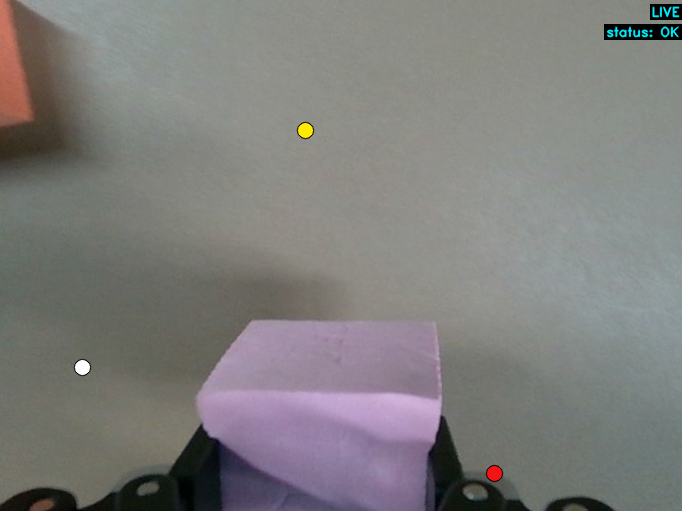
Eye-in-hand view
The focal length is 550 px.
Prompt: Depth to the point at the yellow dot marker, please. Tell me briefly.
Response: Depth: 26 centimeters.

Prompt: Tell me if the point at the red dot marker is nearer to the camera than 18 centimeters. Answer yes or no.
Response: no

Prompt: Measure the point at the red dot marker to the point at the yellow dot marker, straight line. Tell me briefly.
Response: Close to 20 centimeters.

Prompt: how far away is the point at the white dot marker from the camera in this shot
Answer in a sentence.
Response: That's 27 centimeters.

